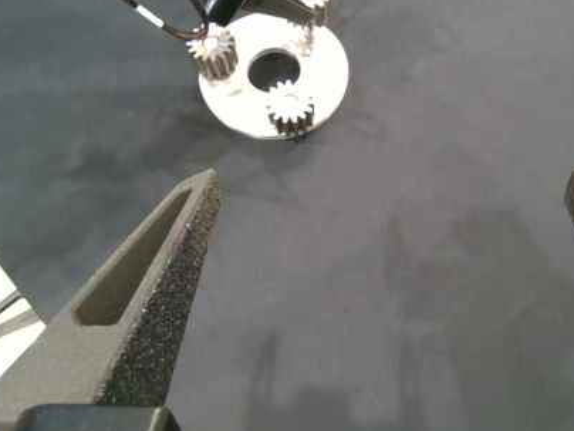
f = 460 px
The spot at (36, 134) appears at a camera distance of 44.6 centimetres.
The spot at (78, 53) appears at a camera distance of 47.2 centimetres.
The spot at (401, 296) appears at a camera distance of 36.2 centimetres.
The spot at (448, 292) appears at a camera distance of 35.9 centimetres.
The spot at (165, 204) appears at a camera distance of 11.2 centimetres.
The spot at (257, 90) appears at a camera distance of 42.5 centimetres.
